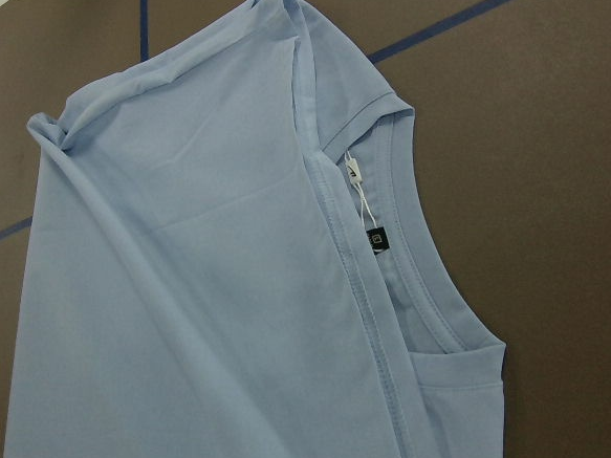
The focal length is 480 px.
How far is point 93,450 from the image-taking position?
34.4cm

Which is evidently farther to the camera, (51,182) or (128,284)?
(51,182)

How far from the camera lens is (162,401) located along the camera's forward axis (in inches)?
13.07

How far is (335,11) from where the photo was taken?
395 mm

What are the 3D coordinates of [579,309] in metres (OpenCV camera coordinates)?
(0.137, 0.041, 0.244)

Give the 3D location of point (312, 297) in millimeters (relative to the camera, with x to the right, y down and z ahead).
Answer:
(5, 44, 310)

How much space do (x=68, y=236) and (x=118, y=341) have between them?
0.416ft

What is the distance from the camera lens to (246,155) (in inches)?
14.93

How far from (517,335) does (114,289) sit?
0.297m

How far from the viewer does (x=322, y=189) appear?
331 mm

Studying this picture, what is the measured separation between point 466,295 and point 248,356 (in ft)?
0.467

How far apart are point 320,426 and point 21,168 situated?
434 millimetres

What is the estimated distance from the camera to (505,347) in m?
0.252

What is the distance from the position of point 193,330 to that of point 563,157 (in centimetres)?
26.0

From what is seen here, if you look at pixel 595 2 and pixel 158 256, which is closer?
pixel 595 2

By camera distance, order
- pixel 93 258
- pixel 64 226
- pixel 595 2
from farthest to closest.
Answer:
pixel 64 226
pixel 93 258
pixel 595 2

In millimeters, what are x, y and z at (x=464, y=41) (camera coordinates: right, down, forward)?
(108, -127, 329)

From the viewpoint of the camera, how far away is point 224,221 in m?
0.366

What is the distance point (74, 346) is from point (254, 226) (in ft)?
0.586

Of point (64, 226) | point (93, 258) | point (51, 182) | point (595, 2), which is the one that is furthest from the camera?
point (51, 182)

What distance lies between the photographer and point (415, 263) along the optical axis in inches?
11.40

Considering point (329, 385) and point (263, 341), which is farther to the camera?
point (263, 341)

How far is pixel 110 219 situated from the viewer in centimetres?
41.7
